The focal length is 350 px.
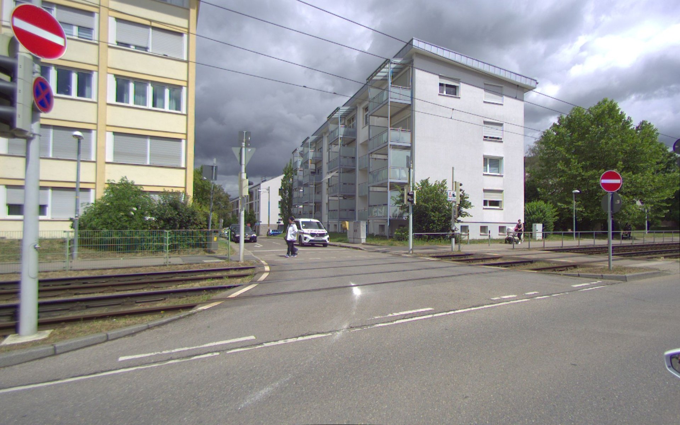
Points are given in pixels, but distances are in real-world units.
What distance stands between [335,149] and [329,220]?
985 centimetres

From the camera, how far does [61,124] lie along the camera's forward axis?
15.6 m

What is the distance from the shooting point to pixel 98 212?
42.1 feet

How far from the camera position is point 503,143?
28.4 m

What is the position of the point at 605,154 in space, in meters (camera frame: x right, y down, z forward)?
(27.89, -6.20, 37.08)

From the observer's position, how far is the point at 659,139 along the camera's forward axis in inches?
1248

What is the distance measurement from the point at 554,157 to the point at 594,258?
2876 cm

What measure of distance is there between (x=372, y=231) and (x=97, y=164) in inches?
803

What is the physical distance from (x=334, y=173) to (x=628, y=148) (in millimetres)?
29899

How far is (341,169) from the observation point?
39761mm

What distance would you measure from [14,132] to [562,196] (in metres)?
39.5

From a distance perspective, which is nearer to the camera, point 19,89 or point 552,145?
point 19,89

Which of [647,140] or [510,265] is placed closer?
[510,265]

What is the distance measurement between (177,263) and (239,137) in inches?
179

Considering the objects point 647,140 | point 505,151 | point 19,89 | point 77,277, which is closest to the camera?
point 19,89

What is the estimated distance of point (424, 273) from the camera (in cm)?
895

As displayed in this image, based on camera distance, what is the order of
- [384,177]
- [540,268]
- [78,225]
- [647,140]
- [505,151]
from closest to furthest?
[540,268], [78,225], [384,177], [505,151], [647,140]

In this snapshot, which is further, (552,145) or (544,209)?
(552,145)

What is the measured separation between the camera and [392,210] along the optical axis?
999 inches

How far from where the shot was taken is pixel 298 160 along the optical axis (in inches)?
2170

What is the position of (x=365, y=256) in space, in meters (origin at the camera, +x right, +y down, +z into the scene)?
(0.88, 1.52, 13.27)

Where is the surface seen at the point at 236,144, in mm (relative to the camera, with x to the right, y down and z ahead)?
(-3702, -2366, 12183)

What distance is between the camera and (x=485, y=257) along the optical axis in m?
14.4
